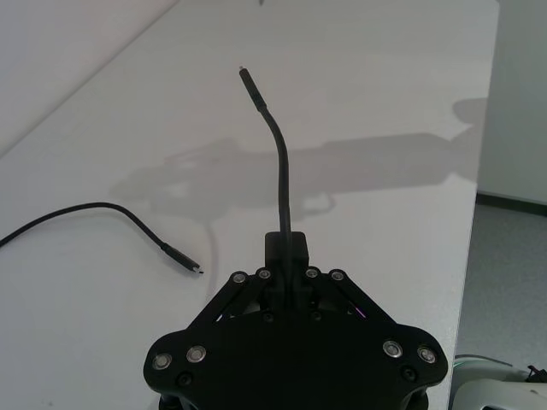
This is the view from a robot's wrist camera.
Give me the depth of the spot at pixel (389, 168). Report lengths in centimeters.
32.7 centimeters
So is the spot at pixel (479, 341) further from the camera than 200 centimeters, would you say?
No
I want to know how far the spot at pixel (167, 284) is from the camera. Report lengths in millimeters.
269 millimeters
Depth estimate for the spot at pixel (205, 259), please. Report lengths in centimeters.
28.0 centimeters
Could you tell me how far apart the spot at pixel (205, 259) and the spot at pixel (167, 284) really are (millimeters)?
36 millimeters
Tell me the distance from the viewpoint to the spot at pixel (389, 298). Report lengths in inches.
9.8 inches
